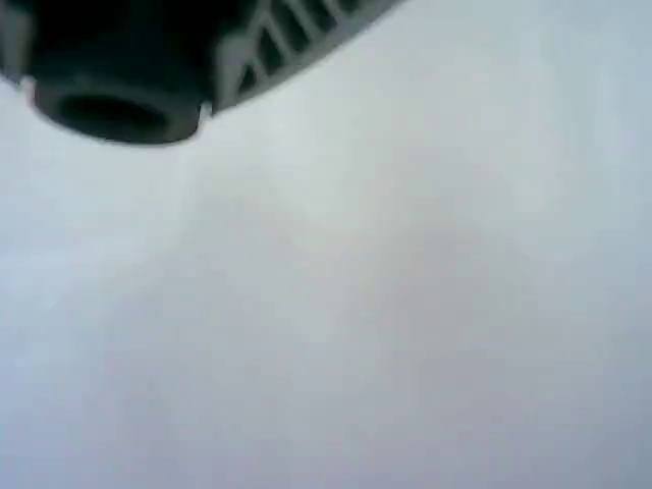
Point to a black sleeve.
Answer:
(112, 110)

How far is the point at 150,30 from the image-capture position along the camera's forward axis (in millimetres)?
76

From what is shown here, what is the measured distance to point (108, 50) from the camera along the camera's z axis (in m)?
0.07

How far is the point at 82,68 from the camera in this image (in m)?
0.07

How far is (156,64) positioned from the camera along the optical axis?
0.251 feet
